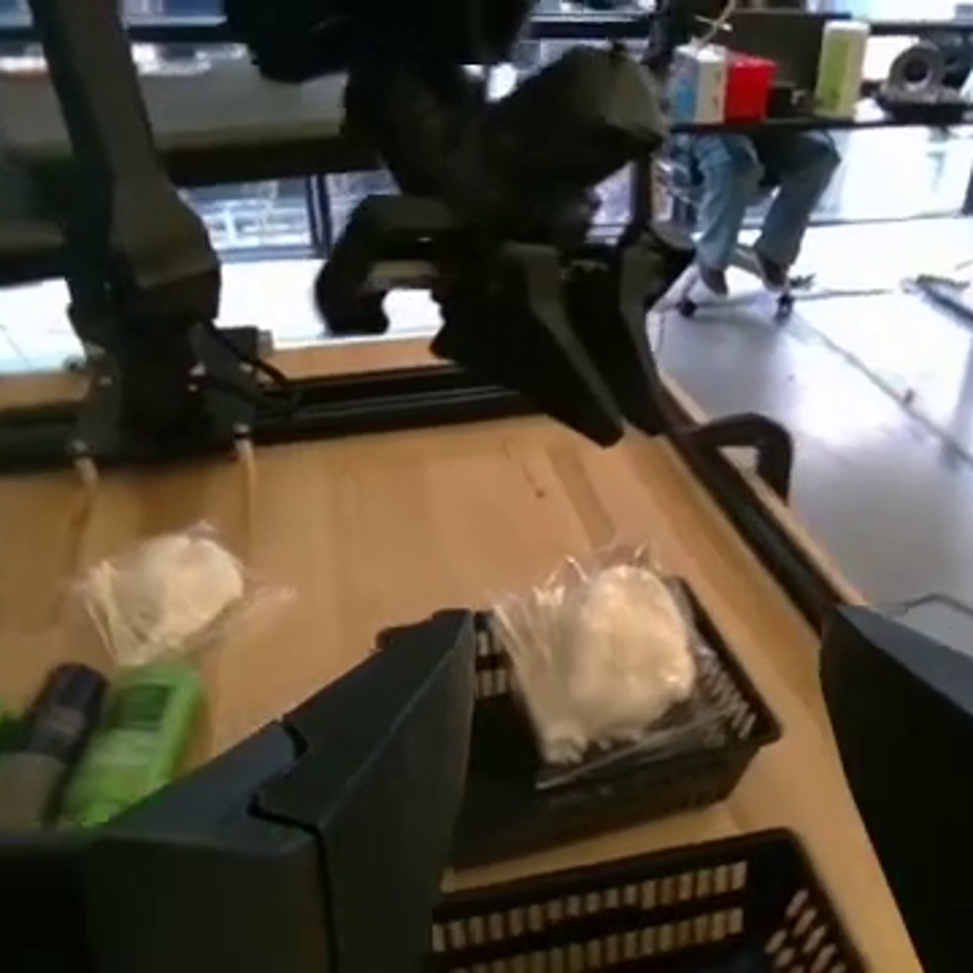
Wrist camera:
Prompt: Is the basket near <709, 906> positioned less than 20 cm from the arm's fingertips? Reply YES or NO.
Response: NO.

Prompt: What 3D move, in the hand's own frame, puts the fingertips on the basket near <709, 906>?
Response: Right: 3.6 cm, down: 19.8 cm and forward: 14.8 cm.

